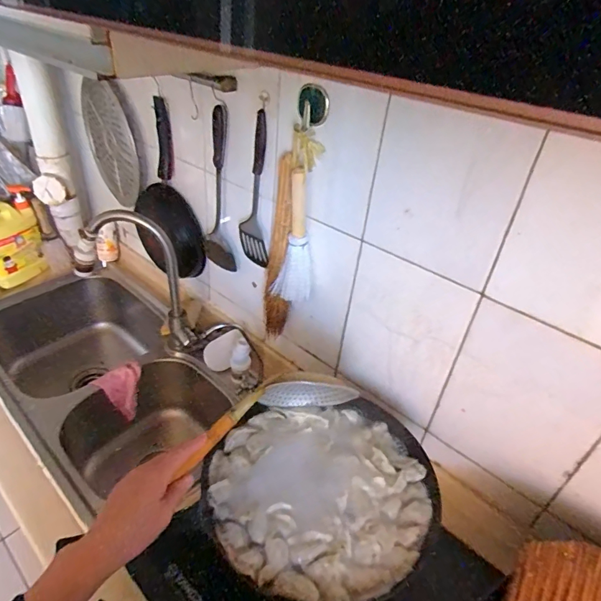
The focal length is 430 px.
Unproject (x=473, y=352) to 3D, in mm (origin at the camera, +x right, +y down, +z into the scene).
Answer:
(255, 76, 647)

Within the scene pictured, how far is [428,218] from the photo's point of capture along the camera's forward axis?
2.015 feet

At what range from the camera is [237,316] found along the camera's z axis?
42.04 inches

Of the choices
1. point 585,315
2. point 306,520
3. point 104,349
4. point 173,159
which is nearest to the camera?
point 585,315

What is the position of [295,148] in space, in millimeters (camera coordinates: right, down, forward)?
(-9, -248, 689)

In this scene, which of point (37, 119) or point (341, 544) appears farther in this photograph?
point (37, 119)

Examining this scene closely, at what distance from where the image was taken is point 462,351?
2.158ft

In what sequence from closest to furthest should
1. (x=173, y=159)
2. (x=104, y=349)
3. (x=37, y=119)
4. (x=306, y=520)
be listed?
(x=306, y=520) < (x=173, y=159) < (x=37, y=119) < (x=104, y=349)

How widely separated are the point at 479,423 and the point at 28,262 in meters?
1.175

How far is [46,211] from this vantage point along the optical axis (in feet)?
3.716

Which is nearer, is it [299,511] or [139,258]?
[299,511]

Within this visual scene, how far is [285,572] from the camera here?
0.547m

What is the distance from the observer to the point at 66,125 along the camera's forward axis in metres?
1.098

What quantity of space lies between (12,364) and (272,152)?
929 mm

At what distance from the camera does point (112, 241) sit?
48.84 inches

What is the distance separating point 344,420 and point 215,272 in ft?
1.606

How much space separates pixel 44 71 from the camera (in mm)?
988

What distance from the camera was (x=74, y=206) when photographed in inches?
45.41

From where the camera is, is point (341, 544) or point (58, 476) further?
point (58, 476)

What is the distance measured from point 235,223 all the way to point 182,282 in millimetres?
270

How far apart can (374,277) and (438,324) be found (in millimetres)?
128

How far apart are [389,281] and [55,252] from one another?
975 mm

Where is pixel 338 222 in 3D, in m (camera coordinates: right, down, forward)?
(0.063, -0.131, 0.713)
